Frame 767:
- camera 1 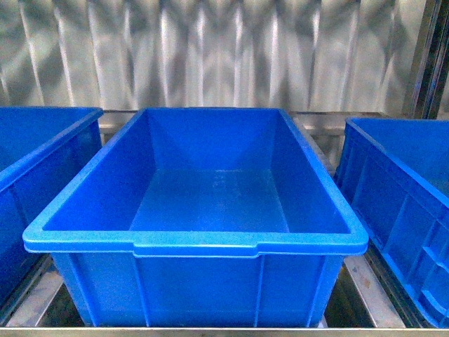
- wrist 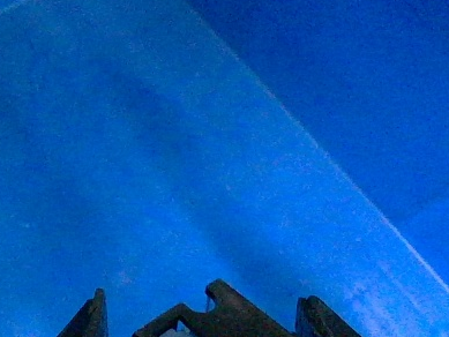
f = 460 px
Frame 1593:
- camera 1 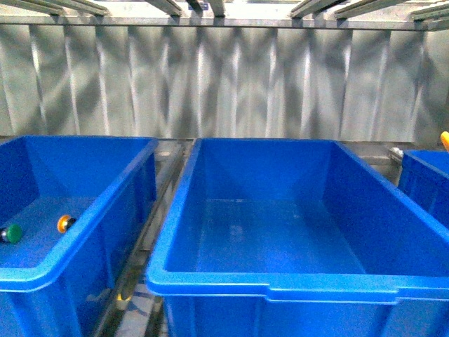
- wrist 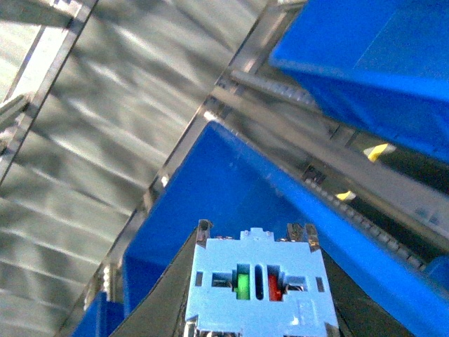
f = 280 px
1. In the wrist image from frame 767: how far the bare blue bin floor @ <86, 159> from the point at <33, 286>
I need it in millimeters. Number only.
82
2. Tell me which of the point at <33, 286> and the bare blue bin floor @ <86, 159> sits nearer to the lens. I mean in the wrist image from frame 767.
point at <33, 286>
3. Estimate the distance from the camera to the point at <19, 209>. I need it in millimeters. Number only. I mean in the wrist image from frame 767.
252
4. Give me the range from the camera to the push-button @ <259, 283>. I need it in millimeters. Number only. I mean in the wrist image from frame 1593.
73
